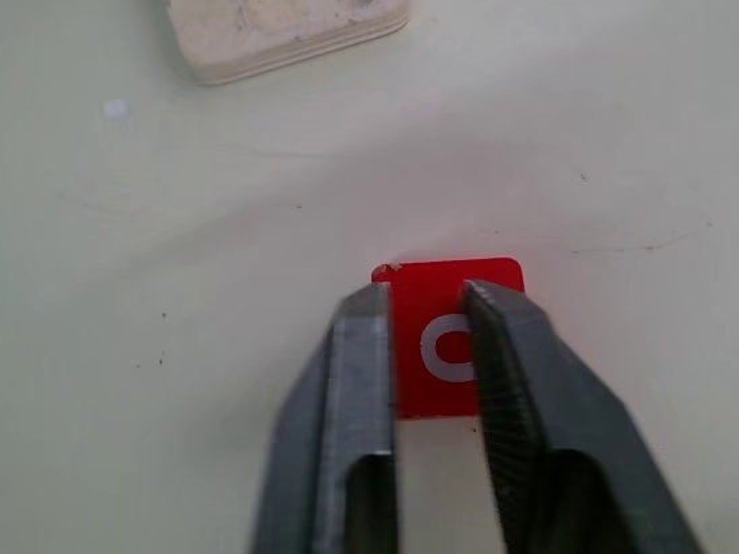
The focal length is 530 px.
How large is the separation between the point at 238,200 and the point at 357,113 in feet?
0.12

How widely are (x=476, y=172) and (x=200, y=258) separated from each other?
2.58 inches

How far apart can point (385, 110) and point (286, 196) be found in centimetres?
3.2

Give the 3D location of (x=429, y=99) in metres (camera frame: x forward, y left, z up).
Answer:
(0.129, -0.015, 0.043)

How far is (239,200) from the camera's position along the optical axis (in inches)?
4.82

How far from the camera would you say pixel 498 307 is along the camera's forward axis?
8.2 cm

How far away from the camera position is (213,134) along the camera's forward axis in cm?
12.8

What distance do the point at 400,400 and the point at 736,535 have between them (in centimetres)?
6.3

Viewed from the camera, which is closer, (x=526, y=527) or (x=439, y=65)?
(x=526, y=527)

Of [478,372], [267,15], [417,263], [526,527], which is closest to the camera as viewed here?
[526,527]

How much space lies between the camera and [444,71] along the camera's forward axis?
0.432 feet

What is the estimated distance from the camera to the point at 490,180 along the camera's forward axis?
0.397ft

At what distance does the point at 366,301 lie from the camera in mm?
90

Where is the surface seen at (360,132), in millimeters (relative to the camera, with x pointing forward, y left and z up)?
(127, 2, 35)

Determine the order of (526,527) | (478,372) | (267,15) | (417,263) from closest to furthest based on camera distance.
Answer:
1. (526,527)
2. (478,372)
3. (417,263)
4. (267,15)

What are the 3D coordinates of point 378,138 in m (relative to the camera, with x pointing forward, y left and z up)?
(0.126, -0.002, 0.033)

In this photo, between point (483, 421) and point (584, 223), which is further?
point (584, 223)

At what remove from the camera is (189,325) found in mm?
113

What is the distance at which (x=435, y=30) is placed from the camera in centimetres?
13.6

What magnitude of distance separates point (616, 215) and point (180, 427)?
103mm

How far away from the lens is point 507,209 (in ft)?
0.39

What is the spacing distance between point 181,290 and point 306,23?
0.07 m
